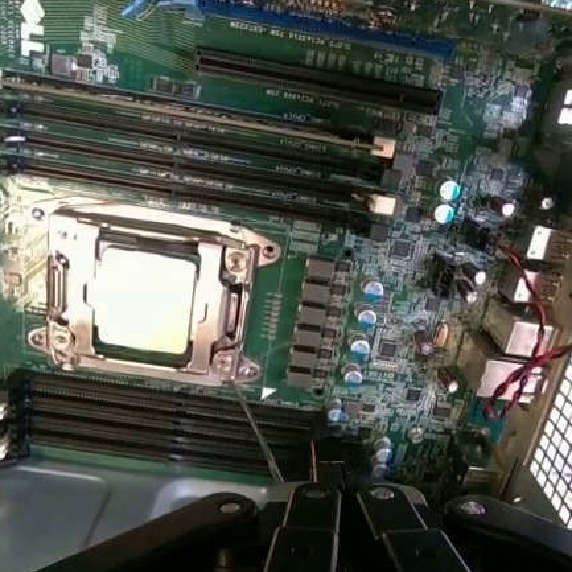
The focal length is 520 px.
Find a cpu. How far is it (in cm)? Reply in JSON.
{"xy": [143, 292], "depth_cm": 21.3}
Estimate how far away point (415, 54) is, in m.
0.189
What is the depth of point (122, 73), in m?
0.191
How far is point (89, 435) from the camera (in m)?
0.243
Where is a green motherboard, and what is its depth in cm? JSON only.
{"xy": [404, 259], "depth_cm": 21.7}
